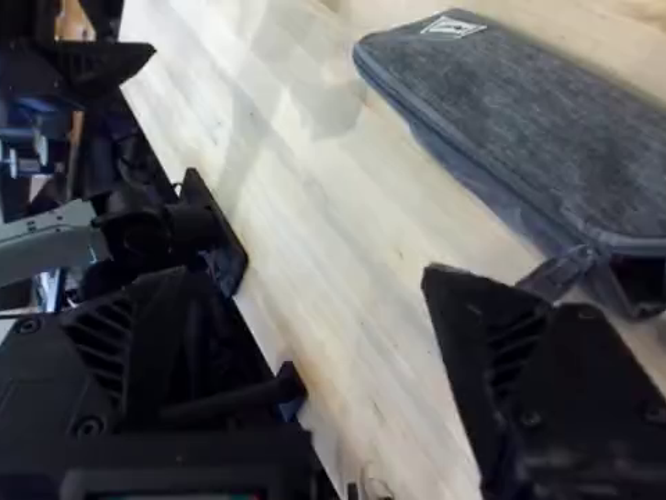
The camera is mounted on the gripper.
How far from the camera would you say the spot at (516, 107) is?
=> about 0.256 m
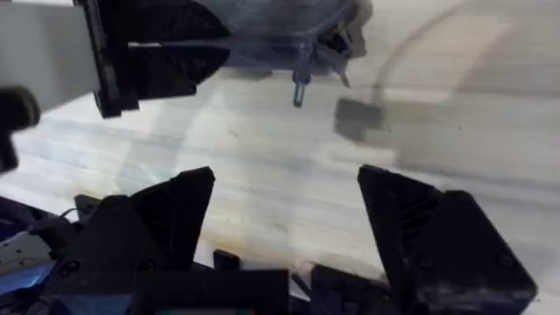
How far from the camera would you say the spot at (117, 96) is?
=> about 0.239 m
